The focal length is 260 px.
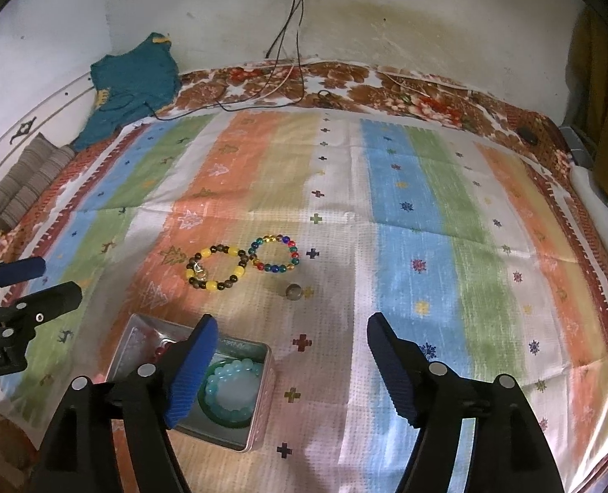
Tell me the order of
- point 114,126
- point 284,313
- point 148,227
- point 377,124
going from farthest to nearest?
point 114,126 → point 377,124 → point 148,227 → point 284,313

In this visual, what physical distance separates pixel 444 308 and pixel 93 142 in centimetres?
102.8

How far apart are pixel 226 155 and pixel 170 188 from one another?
0.427 feet

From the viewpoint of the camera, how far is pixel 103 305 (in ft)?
0.841

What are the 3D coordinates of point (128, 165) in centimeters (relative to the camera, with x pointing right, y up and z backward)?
(-41.0, 19.5, -48.0)

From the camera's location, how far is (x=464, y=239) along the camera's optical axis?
13.30 inches

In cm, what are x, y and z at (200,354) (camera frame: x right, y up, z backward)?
(-3.9, -4.1, -8.5)

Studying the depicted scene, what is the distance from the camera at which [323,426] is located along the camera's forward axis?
188 mm

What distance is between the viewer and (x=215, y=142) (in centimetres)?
50.6

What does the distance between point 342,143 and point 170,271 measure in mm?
406

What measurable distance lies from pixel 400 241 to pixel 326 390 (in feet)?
0.696

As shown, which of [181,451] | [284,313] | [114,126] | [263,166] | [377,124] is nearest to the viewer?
[181,451]

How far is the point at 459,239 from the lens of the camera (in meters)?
0.337

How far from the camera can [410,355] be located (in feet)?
0.269

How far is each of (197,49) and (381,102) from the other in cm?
78.5

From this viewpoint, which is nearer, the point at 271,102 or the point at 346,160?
the point at 346,160

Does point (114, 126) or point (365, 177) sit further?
point (114, 126)

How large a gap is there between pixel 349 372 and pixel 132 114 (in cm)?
95.6

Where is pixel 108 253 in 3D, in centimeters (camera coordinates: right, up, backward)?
(-30.6, -0.8, -31.8)

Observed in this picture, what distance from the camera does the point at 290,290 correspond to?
29.0 cm

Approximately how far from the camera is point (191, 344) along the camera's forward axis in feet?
0.275

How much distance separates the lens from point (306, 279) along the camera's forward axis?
30.1 cm

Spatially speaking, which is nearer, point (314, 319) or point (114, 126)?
point (314, 319)
